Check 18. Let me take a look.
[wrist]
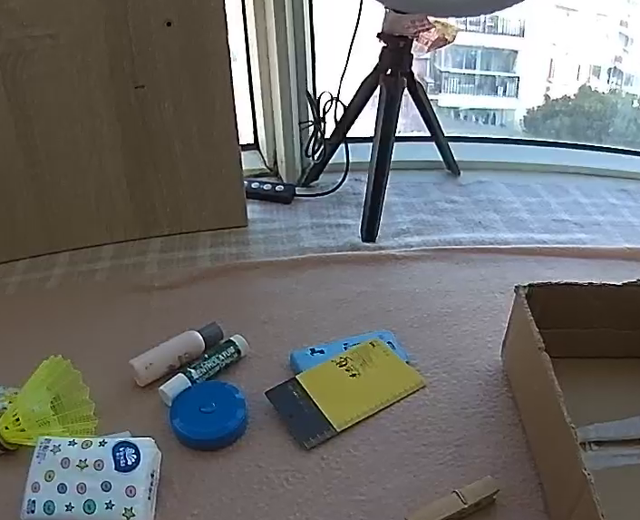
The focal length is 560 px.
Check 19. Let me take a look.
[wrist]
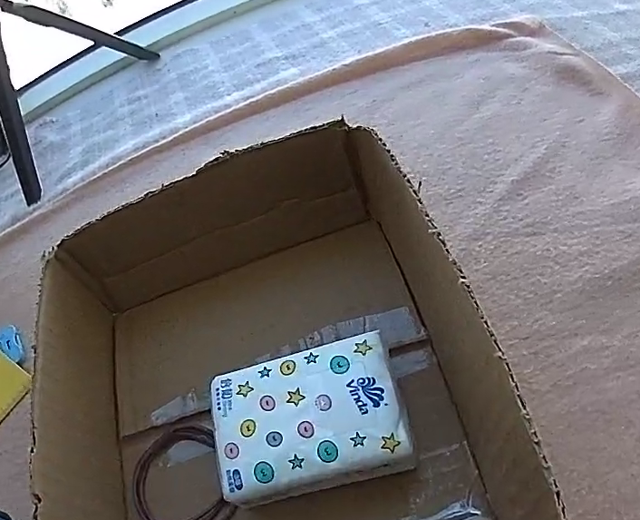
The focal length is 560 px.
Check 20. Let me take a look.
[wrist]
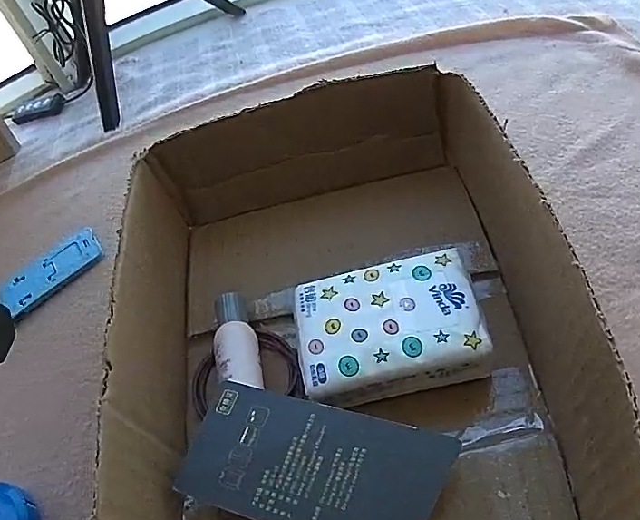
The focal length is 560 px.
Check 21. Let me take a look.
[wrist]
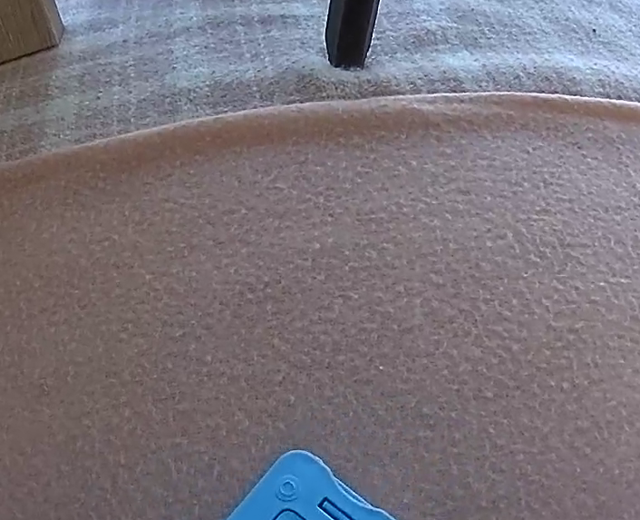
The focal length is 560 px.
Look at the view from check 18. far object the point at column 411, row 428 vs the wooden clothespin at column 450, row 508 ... the point at column 411, row 428
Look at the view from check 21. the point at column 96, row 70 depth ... 0.19 m
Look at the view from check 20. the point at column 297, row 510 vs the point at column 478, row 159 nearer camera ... the point at column 297, row 510
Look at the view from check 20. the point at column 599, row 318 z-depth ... 0.15 m
